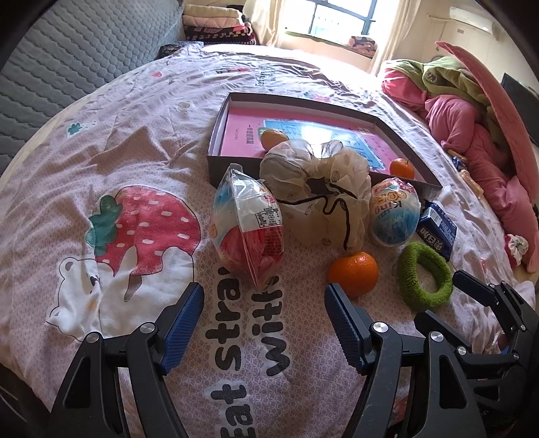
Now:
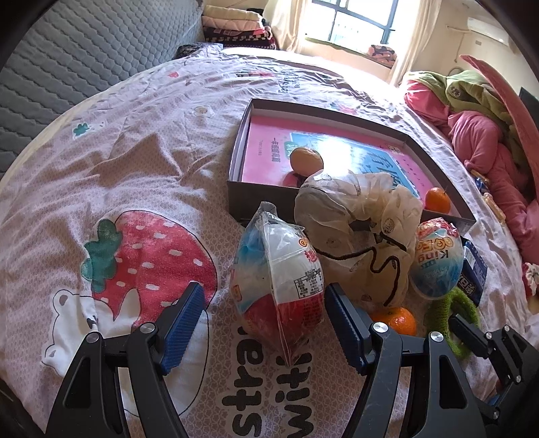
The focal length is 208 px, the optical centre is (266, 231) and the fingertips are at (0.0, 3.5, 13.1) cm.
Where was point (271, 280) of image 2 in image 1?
[237, 213]
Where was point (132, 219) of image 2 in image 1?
[130, 193]
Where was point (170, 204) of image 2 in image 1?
[161, 180]
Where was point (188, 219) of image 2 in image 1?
[176, 190]
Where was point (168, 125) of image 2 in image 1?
[156, 119]
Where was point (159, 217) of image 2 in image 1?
[153, 189]
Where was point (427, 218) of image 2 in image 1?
[383, 179]
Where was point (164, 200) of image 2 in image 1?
[156, 178]
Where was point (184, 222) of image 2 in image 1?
[173, 191]
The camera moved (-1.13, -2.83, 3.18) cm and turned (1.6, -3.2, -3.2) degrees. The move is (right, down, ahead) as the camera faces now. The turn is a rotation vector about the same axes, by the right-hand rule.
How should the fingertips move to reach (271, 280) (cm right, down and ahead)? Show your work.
Same point in image 1: (237, 213)
Lens distortion: small
Without the rotation = (237, 213) rotated by (-1.6, 3.2, 3.2) degrees = (250, 218)
Parallax in y = 218 - 280 = -62 px
Pixels from centre = 218 - 231 = -13 px
Depth = (focal length * move down - pixels from centre * move ahead) / parallax = (208 * (-2.83) - (-13) * 3.18) / (-62) = (-588.64 - (-41.34)) / (-62) = -547.3 / (-62) = 8.8 cm
Right of the camera = (x - centre x) * depth / focal length = (271 - 266) * 8.8 / 208 = 0.2 cm
Down from the camera = (y - centre y) * depth / focal length = (280 - 231) * 8.8 / 208 = 2.1 cm
From the fingertips = (right, down, depth) - fingertips = (0.2, 2.1, 8.8) - (0.0, 3.5, 13.1) = (0.2, -1.4, -4.3) cm
Between the fingers? no
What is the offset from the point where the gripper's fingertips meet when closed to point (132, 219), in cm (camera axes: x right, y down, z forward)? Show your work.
Same point in image 1: (130, 193)
Lens distortion: too large to triangulate
Estimated depth ~ 13.6 cm
Right of the camera ~ -10.2 cm
Down from the camera ~ -0.9 cm
From the fingertips = (right, down, depth) - fingertips = (-10.2, -0.9, 13.6) - (0.0, 3.5, 13.1) = (-10.2, -4.4, 0.5) cm
Between the fingers? no
